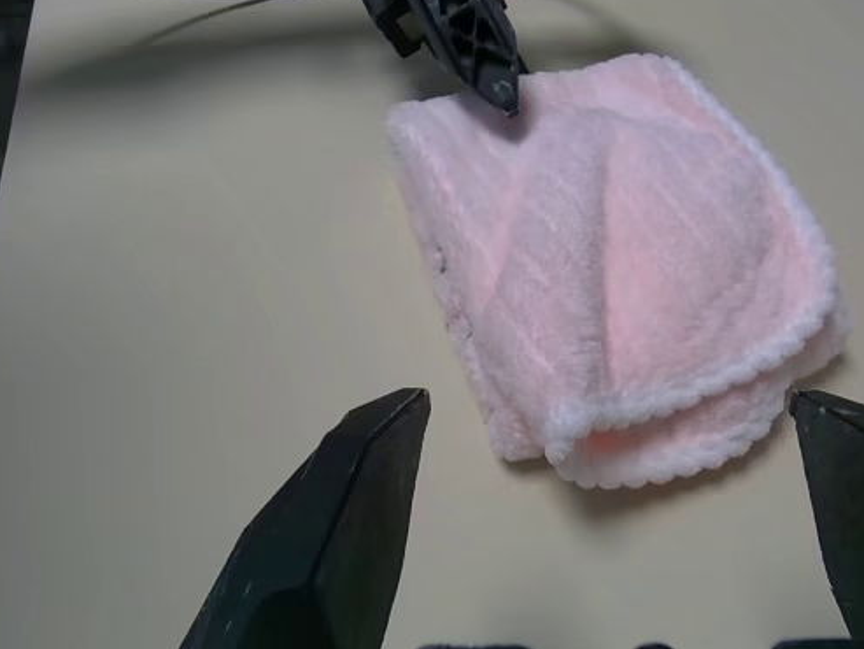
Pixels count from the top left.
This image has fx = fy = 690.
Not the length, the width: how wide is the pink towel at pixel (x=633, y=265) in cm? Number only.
13.9
